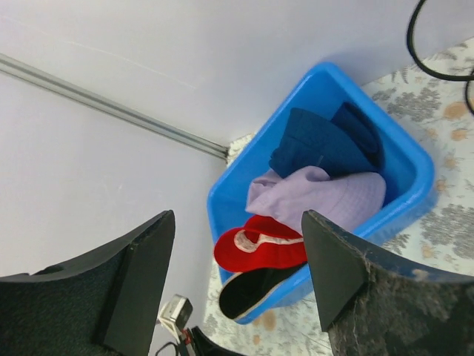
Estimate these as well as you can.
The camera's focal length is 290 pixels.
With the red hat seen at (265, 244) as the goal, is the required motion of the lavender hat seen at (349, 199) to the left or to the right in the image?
left

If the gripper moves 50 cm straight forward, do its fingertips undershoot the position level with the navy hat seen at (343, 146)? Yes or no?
no

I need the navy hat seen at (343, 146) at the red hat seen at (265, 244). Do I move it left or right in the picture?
left

